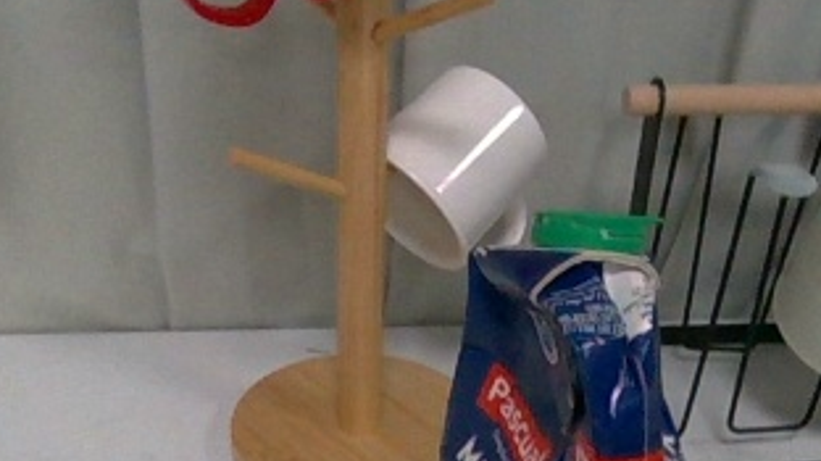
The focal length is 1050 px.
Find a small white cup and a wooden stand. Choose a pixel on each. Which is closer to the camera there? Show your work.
Small white cup: pixel (464, 143), depth ≈ 45.6 cm
Wooden stand: pixel (338, 433), depth ≈ 51.1 cm
Comparison: 45.6 < 51.1
Closer to the camera: small white cup
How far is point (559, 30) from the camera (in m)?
0.505
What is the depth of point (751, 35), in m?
0.515
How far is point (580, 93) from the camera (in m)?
0.527
